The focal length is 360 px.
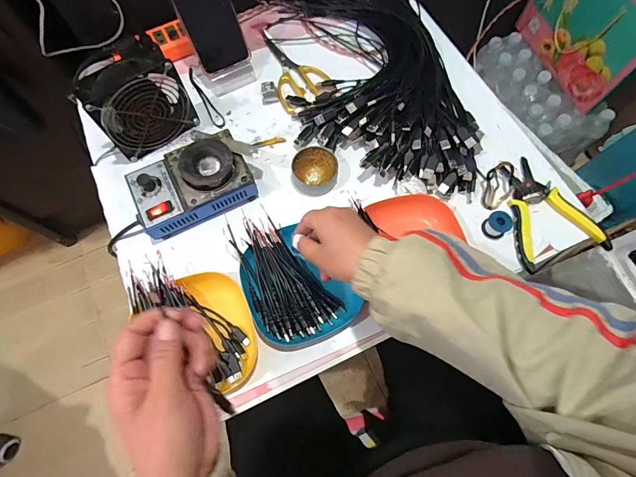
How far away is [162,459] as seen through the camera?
23.6 centimetres

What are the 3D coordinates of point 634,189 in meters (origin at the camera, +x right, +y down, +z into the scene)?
(0.665, -0.102, 0.753)

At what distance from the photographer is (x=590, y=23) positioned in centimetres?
77.8

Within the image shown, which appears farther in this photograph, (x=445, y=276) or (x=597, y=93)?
(x=597, y=93)

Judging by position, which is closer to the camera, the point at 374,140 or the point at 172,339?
the point at 172,339

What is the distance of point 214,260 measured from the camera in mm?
472

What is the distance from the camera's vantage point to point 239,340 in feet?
1.401

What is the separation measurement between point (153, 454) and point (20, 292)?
0.977 meters

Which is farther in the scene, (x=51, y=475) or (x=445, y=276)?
(x=51, y=475)

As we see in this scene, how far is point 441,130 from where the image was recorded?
0.492 m

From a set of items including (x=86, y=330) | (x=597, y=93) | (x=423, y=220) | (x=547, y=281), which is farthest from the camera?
(x=86, y=330)

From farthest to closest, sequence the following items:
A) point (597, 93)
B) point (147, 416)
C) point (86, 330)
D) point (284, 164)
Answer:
1. point (86, 330)
2. point (597, 93)
3. point (284, 164)
4. point (147, 416)

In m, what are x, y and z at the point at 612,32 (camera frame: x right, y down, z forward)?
(0.607, -0.425, 0.741)

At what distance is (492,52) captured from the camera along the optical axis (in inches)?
37.96

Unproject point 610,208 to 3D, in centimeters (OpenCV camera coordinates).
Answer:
(64.0, -6.5, 78.4)

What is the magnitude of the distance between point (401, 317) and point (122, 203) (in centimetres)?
41.4

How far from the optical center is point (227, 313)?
1.447ft

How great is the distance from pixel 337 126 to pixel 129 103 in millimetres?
270

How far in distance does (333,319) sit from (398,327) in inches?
4.61

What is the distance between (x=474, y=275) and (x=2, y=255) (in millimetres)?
1244

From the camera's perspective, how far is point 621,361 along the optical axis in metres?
0.270

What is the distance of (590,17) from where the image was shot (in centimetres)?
77.5

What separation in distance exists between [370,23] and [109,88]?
41.0 cm
